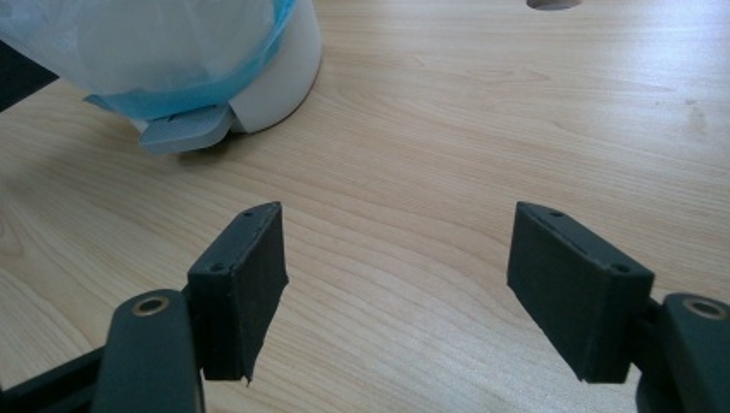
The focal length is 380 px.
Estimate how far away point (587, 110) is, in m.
0.236
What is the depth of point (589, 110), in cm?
23.5
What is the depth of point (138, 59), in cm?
23.0
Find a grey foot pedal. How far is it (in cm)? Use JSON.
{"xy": [185, 131], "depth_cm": 26.7}
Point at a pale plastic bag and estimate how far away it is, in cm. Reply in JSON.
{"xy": [155, 52], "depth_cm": 22.8}
